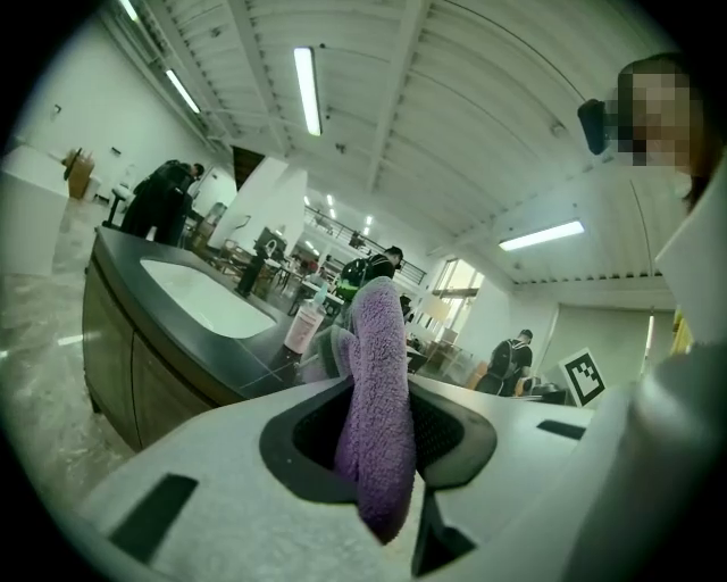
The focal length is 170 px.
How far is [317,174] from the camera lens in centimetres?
287.7

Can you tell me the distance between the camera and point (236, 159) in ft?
10.468

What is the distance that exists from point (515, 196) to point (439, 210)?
1.341 meters

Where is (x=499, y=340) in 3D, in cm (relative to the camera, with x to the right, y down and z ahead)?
(288.6, 110.1, 323.9)

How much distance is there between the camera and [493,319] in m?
3.650

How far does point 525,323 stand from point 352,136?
4618 mm

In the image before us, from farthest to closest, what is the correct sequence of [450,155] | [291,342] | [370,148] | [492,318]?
[492,318]
[370,148]
[450,155]
[291,342]

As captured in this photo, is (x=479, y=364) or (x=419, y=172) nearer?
(x=419, y=172)

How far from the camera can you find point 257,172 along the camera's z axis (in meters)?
2.890

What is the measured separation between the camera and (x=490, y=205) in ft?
6.604

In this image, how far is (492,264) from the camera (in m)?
3.287

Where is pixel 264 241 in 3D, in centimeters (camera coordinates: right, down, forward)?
(-206.7, -97.3, 298.8)

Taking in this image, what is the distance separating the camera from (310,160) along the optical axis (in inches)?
111.21

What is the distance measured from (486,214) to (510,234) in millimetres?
508

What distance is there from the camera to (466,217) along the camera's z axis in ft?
8.376

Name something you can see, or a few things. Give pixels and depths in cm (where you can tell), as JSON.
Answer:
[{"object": "cloth", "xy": [377, 399]}, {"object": "soap dispenser", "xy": [303, 326], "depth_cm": 40.8}]

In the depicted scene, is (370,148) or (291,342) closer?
(291,342)

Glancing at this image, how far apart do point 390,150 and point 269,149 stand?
8.898 ft
